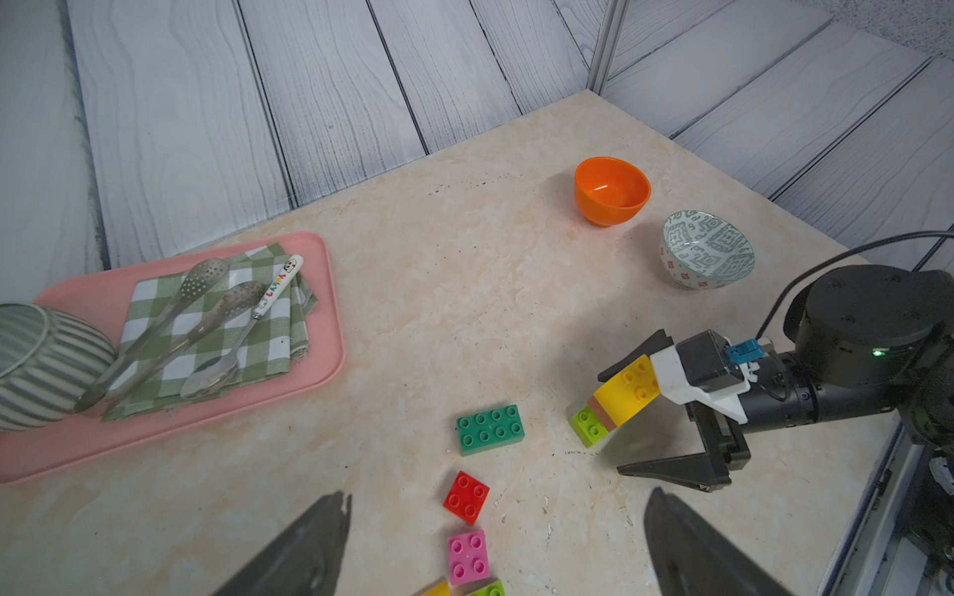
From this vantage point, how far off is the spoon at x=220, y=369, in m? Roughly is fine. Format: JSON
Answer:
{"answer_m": 0.33}
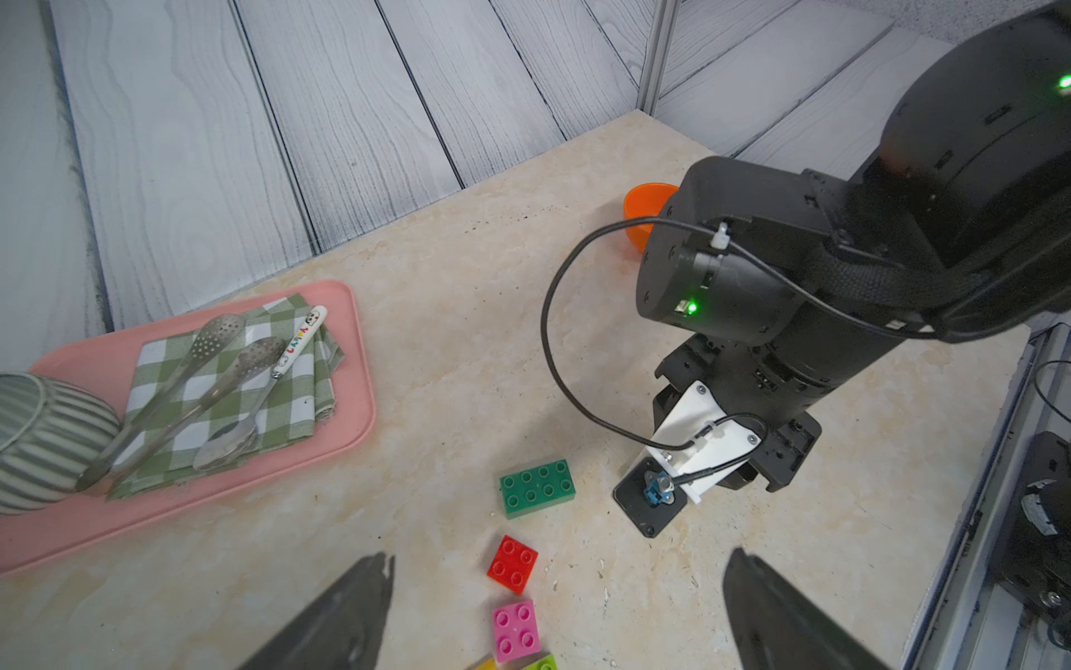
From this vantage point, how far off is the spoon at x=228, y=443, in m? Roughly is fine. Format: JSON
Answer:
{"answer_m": 0.33}
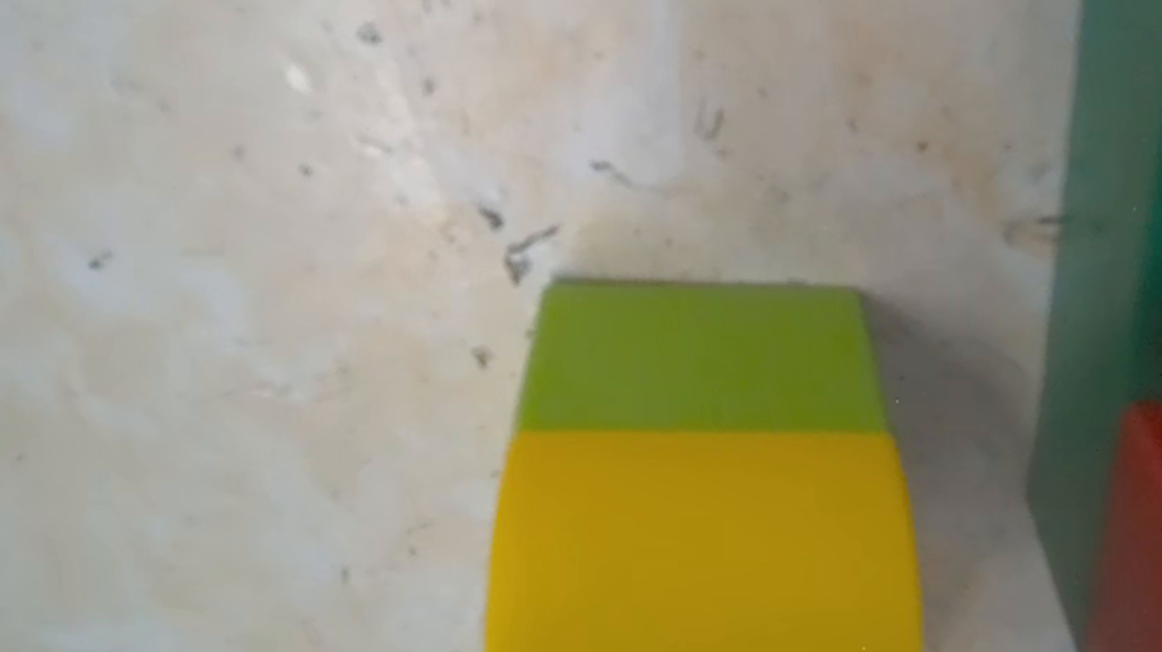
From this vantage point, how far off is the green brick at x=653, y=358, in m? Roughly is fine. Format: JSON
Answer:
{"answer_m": 0.08}
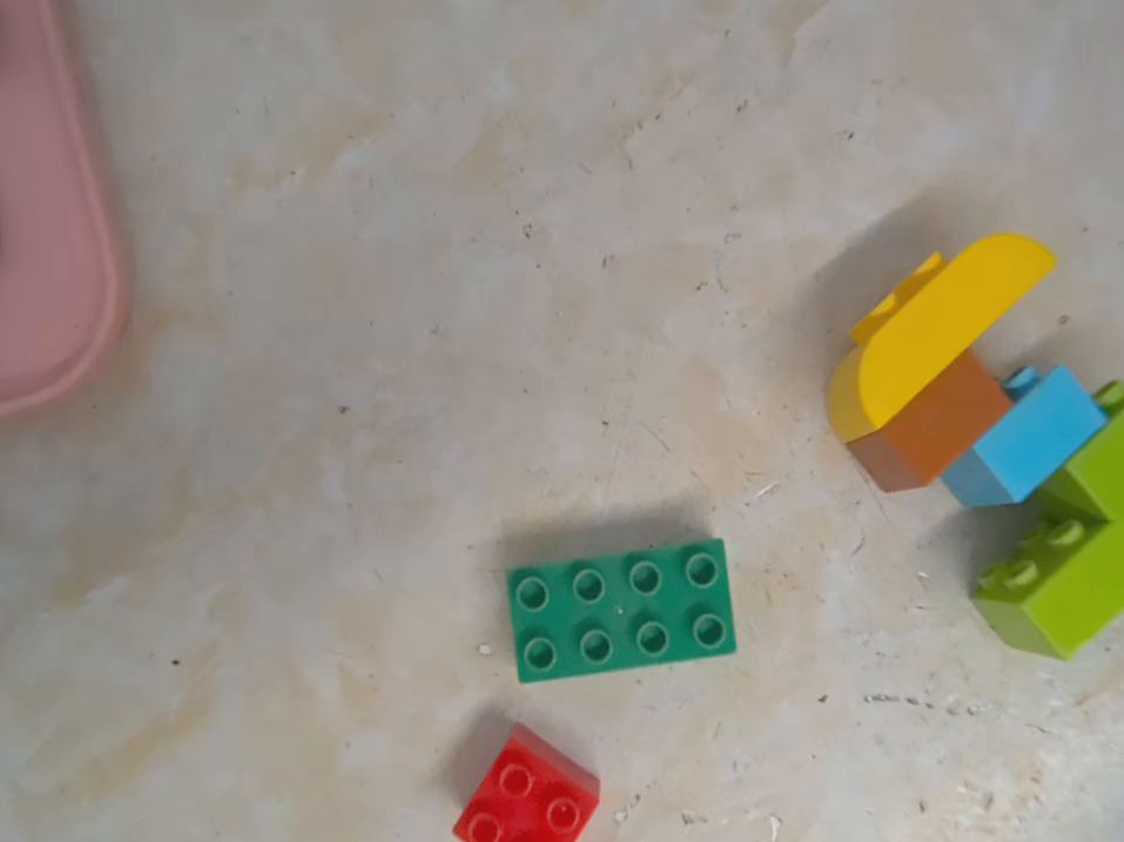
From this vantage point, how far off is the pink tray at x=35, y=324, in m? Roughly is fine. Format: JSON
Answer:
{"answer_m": 0.24}
